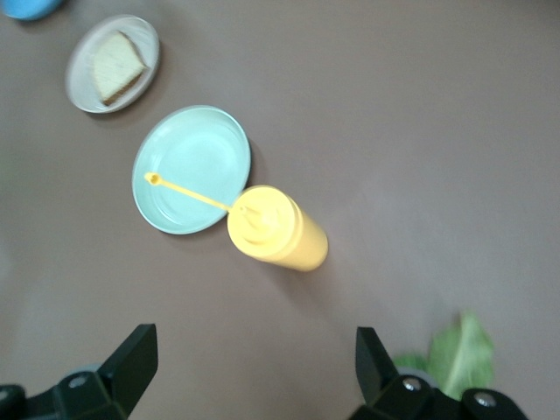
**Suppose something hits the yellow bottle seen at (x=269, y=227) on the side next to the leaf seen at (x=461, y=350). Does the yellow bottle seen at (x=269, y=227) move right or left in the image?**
Left.

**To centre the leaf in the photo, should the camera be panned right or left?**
Right.

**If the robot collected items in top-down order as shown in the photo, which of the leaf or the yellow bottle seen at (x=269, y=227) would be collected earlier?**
The yellow bottle.

